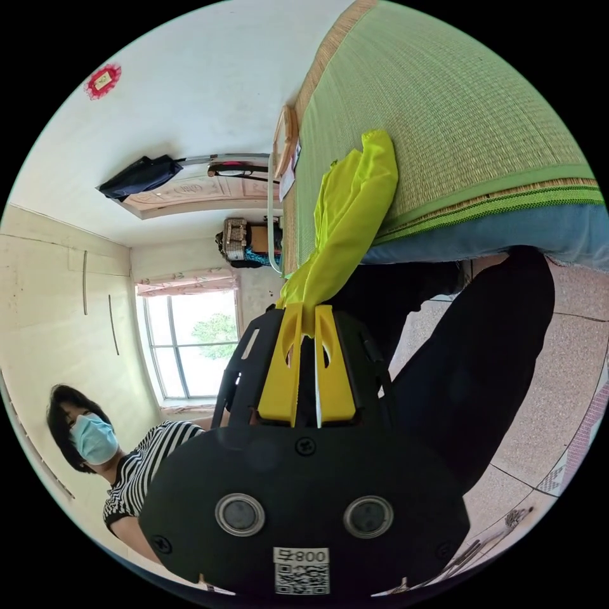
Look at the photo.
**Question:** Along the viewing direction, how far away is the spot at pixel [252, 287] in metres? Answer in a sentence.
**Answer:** In this image, the depth of the spot at pixel [252, 287] is roughly 3.43 meters.

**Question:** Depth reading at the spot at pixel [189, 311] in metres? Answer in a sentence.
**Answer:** The camera sees the spot at pixel [189, 311] at a depth of 3.25 meters.

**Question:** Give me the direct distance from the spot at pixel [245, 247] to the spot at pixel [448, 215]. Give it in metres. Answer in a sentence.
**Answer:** The 3D distance between the spot at pixel [245, 247] and the spot at pixel [448, 215] comes to 2.81 meters.

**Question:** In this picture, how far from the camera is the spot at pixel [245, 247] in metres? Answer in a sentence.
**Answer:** Looking through the camera, the spot at pixel [245, 247] is about 2.58 meters away.

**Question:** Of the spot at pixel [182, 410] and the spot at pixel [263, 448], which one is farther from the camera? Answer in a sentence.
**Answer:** Between the spot at pixel [263, 448] and the spot at pixel [182, 410], the greater distance from the camera belongs to the spot at pixel [182, 410].

